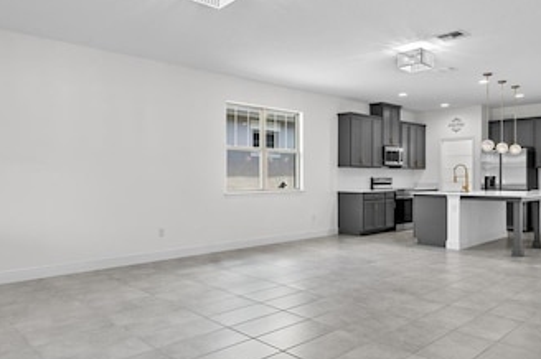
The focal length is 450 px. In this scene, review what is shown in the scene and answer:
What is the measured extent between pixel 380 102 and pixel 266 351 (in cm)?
744

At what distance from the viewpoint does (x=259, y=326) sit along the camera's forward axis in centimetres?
348

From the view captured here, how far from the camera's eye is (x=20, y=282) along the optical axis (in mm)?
4918

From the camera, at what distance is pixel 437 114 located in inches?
424

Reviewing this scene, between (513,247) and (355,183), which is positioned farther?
(355,183)

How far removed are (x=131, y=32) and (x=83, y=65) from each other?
0.92 meters

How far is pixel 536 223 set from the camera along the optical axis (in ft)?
23.9

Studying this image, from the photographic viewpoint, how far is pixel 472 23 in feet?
15.1

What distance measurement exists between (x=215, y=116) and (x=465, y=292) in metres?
4.23

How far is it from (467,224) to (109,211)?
5.40m

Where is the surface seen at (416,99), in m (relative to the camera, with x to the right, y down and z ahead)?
(2.96, -1.62, 9.17)

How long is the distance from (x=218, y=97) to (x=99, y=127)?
6.39 feet

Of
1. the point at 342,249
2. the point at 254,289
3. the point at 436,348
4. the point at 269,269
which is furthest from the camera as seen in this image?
the point at 342,249

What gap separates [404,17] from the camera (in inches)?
175

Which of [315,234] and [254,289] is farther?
[315,234]

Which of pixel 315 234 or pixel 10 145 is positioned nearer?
pixel 10 145

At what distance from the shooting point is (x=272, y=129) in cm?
794

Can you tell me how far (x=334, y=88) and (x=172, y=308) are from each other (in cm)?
527

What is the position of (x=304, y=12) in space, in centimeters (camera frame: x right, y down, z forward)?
(32, -160, 434)

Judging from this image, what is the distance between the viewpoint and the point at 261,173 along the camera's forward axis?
7.74 meters

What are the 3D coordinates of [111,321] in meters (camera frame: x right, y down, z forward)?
(-1.26, 1.13, 3.60)

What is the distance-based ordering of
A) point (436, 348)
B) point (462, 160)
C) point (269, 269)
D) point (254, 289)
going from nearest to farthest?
point (436, 348)
point (254, 289)
point (269, 269)
point (462, 160)

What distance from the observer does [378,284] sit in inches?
187
